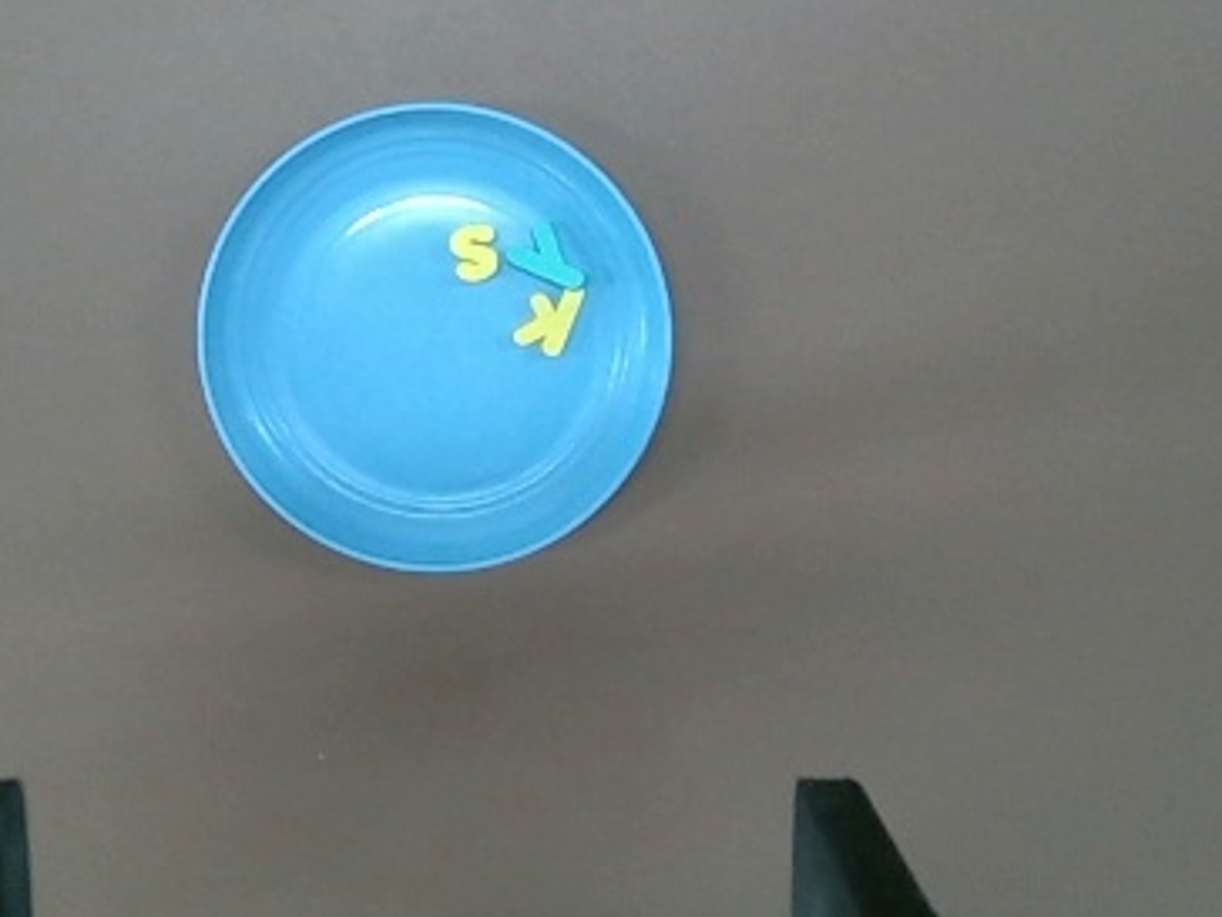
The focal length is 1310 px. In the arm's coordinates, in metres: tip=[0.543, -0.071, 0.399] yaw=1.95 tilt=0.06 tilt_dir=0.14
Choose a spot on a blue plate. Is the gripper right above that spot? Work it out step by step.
Blue plate: at (350, 374)
Going straight down, the gripper lands at: (486, 329)
Gap right in the image ~ -0.059 m
Gap up in the image ~ -0.018 m
Image right, in the arm's axes = (cos(yaw), sin(yaw)) = (cos(1.95), sin(1.95)) = (-0.370, 0.929)
Image up, in the arm's axes = (-sin(yaw), cos(yaw)) = (-0.929, -0.370)
Move = gap right * image right + gap up * image up = -0.059 * (-0.370, 0.929) + (-0.018) * (-0.929, -0.370) = (0.039, -0.048) m
New position = tip + move = (0.543, -0.071) + (0.039, -0.048) = (0.582, -0.119) m
Length of the move = sqrt(0.039**2 + (-0.048)**2) = 0.062 m
Lined up (within 0.02 m)? 0.062 >= 0.02, so no
